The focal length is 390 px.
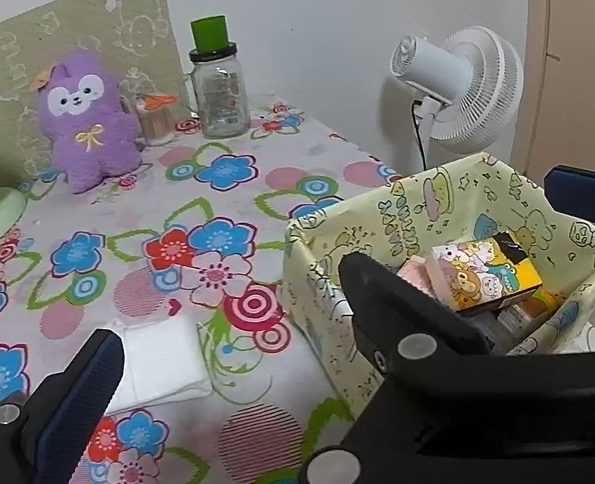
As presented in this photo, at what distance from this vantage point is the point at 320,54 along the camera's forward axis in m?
0.727

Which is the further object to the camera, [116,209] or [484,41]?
[484,41]

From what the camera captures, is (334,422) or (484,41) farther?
(484,41)

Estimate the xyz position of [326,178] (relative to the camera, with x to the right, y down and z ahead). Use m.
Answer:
(0.036, -0.077, 0.469)

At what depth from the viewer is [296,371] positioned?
0.277 metres

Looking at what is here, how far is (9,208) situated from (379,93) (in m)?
0.795

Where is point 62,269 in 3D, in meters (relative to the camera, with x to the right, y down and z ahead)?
(-0.262, 0.033, 0.380)

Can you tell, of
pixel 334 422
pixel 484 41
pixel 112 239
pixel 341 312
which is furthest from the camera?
pixel 484 41

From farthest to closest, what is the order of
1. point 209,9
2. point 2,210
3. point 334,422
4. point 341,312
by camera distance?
point 209,9 > point 2,210 > point 334,422 > point 341,312

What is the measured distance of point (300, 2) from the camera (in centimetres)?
64.4

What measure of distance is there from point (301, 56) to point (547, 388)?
77.0 centimetres

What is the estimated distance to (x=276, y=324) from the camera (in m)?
0.312

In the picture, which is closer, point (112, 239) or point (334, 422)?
point (334, 422)

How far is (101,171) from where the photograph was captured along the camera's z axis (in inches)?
19.98

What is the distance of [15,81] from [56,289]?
392mm

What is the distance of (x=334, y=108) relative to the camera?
818 mm

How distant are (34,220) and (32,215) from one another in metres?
0.017

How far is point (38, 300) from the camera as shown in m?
0.344

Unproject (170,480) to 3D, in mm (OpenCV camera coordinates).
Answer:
(-81, 160, 213)

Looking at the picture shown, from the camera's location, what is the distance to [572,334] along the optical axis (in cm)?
17.4

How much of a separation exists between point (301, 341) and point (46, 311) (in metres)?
0.260

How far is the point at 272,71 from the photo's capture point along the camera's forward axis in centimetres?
70.1

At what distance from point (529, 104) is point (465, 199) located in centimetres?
104.5
